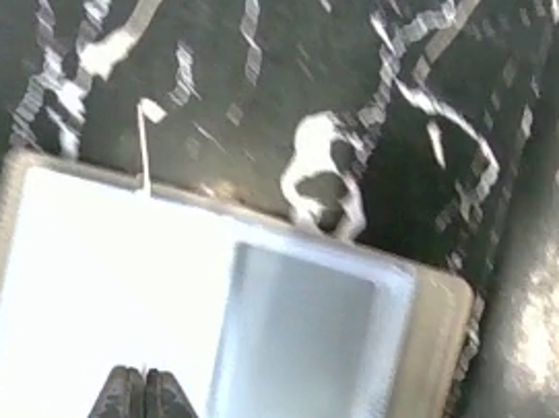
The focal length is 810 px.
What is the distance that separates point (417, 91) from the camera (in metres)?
0.250

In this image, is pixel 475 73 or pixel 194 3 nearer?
pixel 475 73

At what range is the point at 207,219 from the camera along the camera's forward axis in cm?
25.2

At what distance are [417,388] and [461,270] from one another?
42mm

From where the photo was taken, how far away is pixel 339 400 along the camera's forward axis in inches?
9.29

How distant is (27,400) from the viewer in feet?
0.842

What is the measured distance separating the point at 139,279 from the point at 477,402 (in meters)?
0.109

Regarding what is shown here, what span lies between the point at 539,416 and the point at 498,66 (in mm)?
101

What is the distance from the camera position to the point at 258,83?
10.30 inches

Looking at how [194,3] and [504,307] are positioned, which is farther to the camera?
[194,3]

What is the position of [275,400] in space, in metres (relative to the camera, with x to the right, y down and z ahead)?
(-0.001, 0.058, 0.242)

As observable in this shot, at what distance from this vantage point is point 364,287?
0.239 meters

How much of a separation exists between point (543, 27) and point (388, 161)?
0.180 feet

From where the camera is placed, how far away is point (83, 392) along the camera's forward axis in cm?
25.4

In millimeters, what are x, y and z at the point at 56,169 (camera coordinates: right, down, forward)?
(-77, -14, 273)

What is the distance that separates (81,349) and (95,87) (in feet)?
0.293

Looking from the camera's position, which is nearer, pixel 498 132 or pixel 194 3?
pixel 498 132

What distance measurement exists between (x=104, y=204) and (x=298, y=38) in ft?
0.265

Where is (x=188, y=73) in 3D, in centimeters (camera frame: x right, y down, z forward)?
(-3.0, -4.4, 26.7)

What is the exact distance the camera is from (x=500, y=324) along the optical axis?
24.5cm

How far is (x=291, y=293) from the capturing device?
0.798 ft
